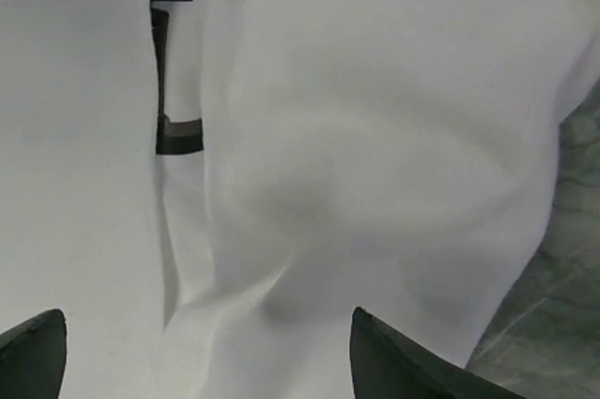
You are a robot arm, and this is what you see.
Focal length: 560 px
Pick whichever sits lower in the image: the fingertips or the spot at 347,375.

the spot at 347,375

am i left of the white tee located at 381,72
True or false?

true

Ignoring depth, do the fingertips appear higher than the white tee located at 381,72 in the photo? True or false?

false

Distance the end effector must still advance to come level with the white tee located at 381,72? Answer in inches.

about 2.2 in

